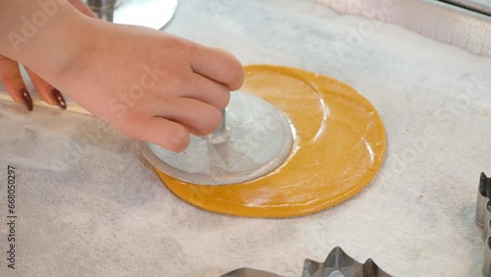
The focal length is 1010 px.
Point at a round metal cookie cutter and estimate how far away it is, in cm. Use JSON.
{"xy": [231, 146], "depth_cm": 84.9}
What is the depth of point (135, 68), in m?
0.78
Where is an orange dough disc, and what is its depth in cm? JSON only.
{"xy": [312, 155], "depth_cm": 84.6}
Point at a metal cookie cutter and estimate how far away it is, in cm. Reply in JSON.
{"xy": [482, 200], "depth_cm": 77.9}
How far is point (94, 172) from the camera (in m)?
0.84
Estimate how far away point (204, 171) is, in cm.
82.8
